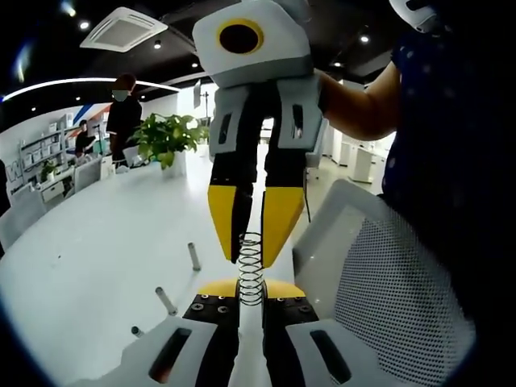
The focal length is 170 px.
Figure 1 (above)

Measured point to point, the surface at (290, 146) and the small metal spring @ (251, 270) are 76 millimetres apart.
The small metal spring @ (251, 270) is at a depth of 97 millimetres.
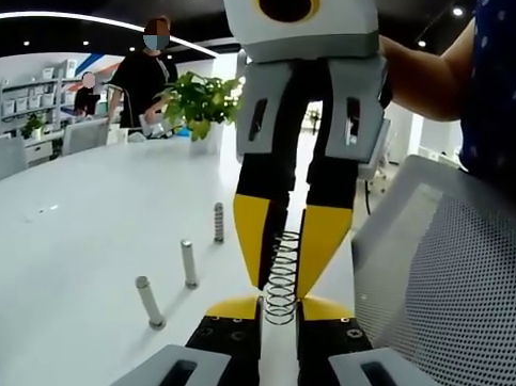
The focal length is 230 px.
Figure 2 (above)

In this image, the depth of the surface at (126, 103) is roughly 1313 millimetres.
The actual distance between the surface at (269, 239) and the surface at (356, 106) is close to 81 millimetres.
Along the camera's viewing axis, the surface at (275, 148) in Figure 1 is 95 millimetres out.
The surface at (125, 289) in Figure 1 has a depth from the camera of 205 millimetres.
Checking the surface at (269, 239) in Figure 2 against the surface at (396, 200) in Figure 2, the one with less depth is the surface at (269, 239) in Figure 2.
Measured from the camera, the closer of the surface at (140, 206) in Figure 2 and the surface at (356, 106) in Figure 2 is the surface at (356, 106) in Figure 2.
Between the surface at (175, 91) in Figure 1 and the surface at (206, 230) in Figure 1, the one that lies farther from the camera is the surface at (175, 91) in Figure 1.
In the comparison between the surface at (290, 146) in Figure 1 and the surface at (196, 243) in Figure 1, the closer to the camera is the surface at (290, 146) in Figure 1.
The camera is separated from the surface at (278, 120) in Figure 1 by 102 millimetres.
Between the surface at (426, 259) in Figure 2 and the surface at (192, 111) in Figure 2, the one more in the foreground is the surface at (426, 259) in Figure 2.
